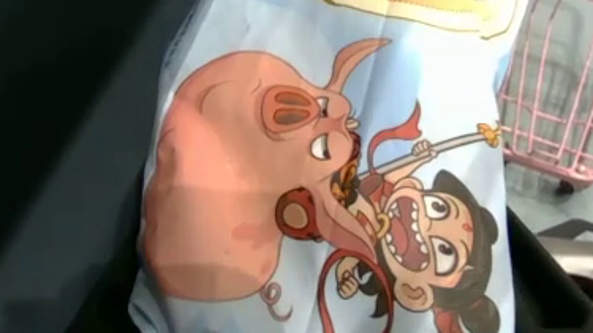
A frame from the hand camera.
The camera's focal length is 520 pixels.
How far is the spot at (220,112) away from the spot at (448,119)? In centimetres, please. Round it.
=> 4 cm.
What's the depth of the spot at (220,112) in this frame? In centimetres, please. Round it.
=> 10 cm.
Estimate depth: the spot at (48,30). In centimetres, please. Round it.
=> 25 cm.
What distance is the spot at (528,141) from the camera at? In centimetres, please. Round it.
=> 127 cm.
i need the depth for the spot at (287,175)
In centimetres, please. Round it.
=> 10 cm.
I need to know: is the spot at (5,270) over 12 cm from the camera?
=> Yes.
